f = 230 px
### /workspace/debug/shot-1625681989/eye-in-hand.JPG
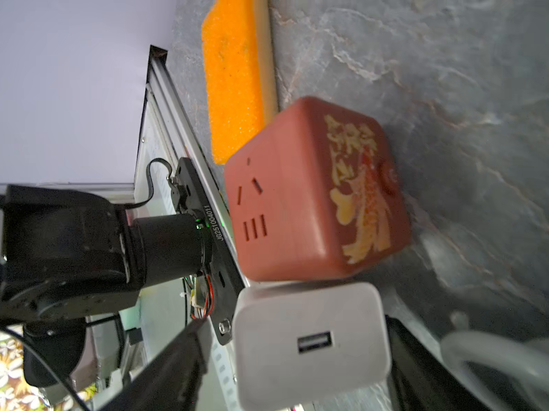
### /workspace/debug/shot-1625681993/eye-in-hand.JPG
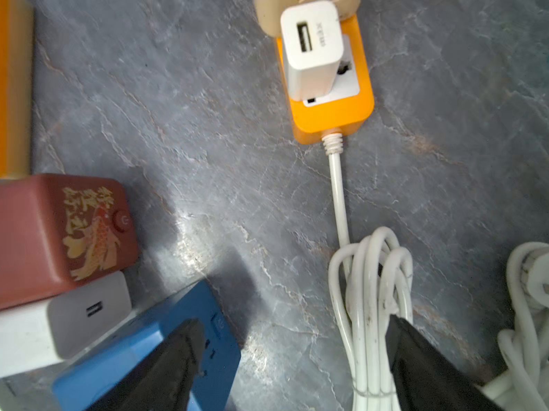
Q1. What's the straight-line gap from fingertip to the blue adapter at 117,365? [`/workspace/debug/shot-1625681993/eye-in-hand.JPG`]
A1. I estimate 8.6 cm.

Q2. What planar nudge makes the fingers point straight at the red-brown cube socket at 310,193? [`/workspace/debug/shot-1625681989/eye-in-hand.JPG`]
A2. Just 0.5 cm to the right and 5.9 cm up.

